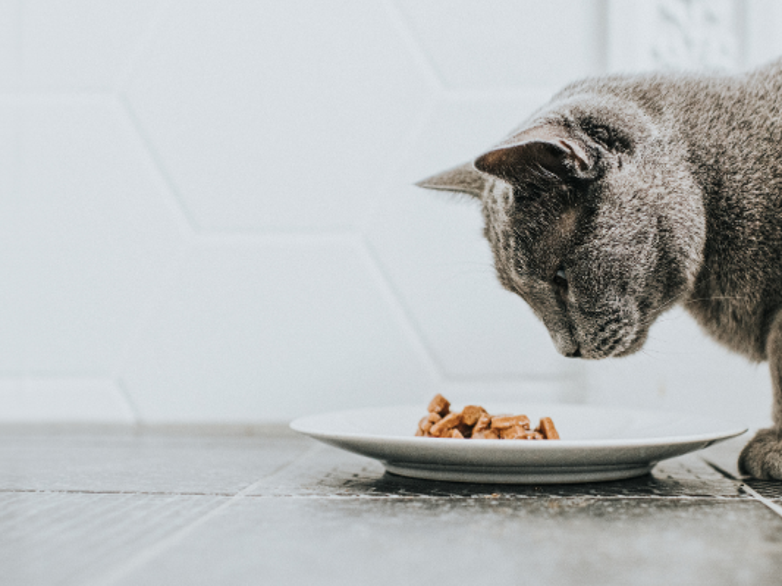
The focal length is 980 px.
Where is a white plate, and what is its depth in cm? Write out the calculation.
Pixel: (520, 461)
Edges: (291, 426), (744, 431)
Apparent size = √((744 − 291)² + (431 − 426)²) = 453 px
True size ≈ 20.0 cm
Depth = focal length × true size ÷ apparent size = 980 × 20.0 ÷ 453 = 43.3 cm
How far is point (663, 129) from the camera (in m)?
0.497
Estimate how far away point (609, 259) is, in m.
0.477
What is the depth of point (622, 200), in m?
0.473
